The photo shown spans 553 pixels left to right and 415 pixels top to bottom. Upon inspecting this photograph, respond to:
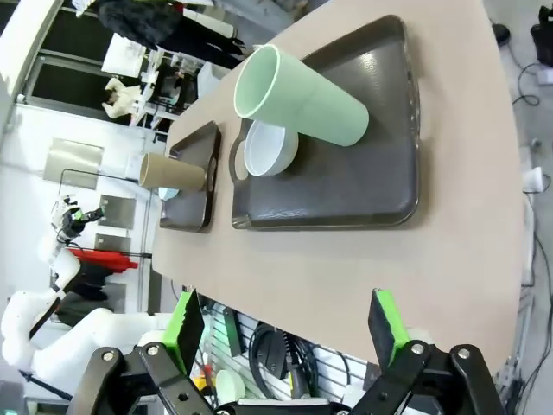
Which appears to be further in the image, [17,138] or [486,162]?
[17,138]

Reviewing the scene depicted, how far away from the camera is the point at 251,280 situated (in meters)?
0.566

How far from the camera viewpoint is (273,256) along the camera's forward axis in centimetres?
52.2

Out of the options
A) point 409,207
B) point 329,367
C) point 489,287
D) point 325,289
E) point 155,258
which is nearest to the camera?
point 489,287

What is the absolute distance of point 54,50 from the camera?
3084 mm

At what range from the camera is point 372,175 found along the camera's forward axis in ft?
1.230

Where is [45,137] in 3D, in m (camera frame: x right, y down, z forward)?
(-3.105, -1.021, 3.223)

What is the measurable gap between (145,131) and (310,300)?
439.6 centimetres

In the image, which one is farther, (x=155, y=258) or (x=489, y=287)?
(x=155, y=258)

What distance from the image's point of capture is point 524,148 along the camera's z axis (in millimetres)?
849

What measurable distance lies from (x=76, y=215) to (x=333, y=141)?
0.888 meters

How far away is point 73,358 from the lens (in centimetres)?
71.9

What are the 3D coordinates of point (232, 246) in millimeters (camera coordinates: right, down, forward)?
(-98, 67, 636)

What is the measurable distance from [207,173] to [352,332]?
0.527 metres

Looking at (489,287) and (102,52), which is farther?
(102,52)

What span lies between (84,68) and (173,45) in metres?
2.356

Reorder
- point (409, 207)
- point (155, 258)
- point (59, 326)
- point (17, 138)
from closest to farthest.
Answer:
point (409, 207) → point (155, 258) → point (17, 138) → point (59, 326)

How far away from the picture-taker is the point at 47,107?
3.201 meters

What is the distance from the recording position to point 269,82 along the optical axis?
35.7 centimetres

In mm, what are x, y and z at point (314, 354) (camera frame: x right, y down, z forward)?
(71, 293, 611)

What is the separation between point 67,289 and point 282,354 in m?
0.803

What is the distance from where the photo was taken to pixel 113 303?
12.486 ft

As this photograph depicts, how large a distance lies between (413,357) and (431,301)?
0.794ft
